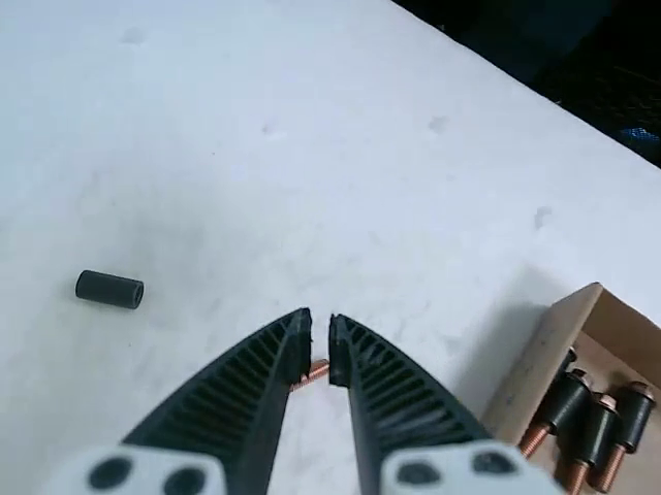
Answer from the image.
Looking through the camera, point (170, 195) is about 31.6 cm away.
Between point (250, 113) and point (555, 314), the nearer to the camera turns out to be point (555, 314).
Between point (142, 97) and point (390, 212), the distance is 20.2 cm.
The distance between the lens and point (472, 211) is 35.0 cm.
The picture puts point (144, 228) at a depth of 30.4 cm.
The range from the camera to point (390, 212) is 33.8 cm.
